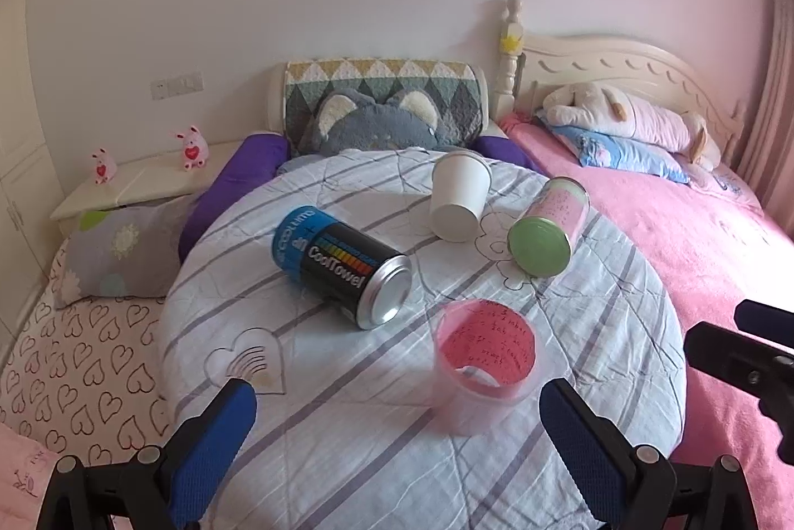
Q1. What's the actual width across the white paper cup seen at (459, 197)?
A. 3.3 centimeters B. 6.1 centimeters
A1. B

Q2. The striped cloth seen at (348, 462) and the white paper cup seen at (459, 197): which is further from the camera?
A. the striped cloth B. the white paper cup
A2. B

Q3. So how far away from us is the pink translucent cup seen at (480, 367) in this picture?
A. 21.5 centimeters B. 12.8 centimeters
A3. A

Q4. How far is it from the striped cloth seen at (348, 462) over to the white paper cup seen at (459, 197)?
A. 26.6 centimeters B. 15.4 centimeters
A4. A

